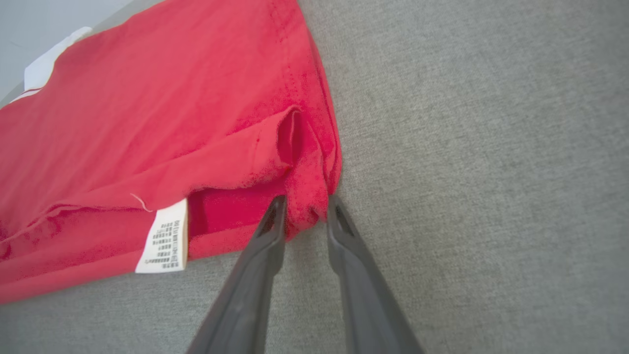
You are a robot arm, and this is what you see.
Distance from camera: which is greater, the white label at (164, 238) or the point at (160, 118)? the point at (160, 118)
which is nearer, the point at (251, 223) or the point at (123, 120) the point at (251, 223)
I want to know how far the point at (429, 258) is from the camera. [inches] 3.6 inches
